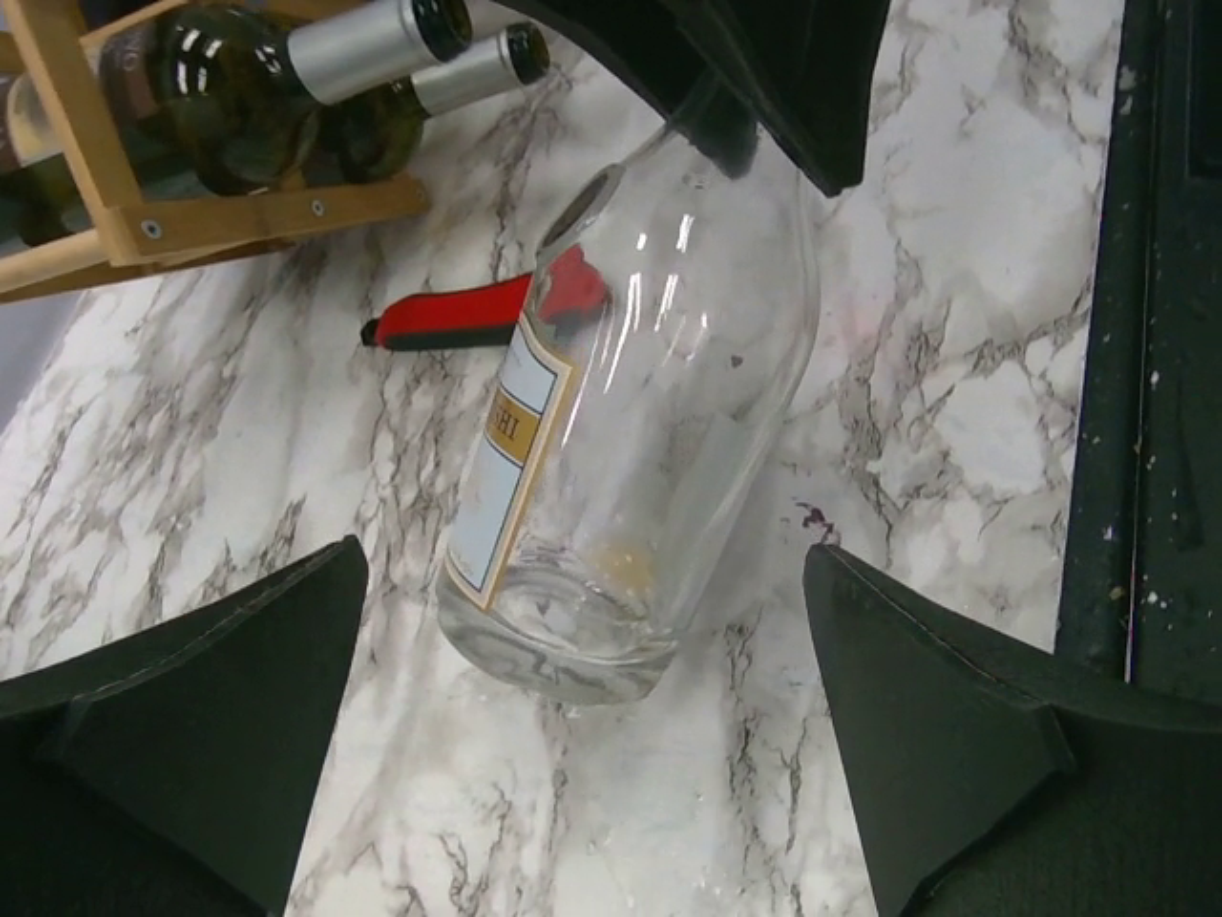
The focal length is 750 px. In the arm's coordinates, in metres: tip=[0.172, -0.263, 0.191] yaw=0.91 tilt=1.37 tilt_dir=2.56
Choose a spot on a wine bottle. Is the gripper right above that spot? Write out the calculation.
Wine bottle: pixel (371, 132)
Where the gripper would land: (767, 707)
Error right in the image ≈ -0.169 m
Error up in the image ≈ 0.299 m
Image right, in the arm's axes = (cos(yaw), sin(yaw)) = (cos(0.91), sin(0.91)) = (0.614, 0.790)
Image up, in the arm's axes = (-sin(yaw), cos(yaw)) = (-0.790, 0.614)
Move = error right × image right + error up × image up = -0.169 × (0.614, 0.790) + 0.299 × (-0.790, 0.614) = (-0.340, 0.050) m
Target = tip + move = (0.172, -0.263) + (-0.340, 0.050) = (-0.168, -0.213) m
Distance to move = √((-0.340)² + 0.050²) = 0.344 m
Lined up (within 0.02 m)? 0.344 ≥ 0.02, so no
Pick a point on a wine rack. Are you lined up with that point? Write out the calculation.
Wine rack: pixel (142, 237)
Where the gripper would land: (767, 707)
Error right in the image ≈ -0.194 m
Error up in the image ≈ 0.162 m
Image right, in the arm's axes = (cos(yaw), sin(yaw)) = (cos(0.91), sin(0.91)) = (0.614, 0.790)
Image up, in the arm's axes = (-sin(yaw), cos(yaw)) = (-0.790, 0.614)
Move = error right × image right + error up × image up = -0.194 × (0.614, 0.790) + 0.162 × (-0.790, 0.614) = (-0.247, -0.054) m
Target = tip + move = (0.172, -0.263) + (-0.247, -0.054) = (-0.075, -0.317) m
Distance to move = √((-0.247)² + (-0.054)²) = 0.253 m
Lined up (within 0.02 m)? 0.253 ≥ 0.02, so no
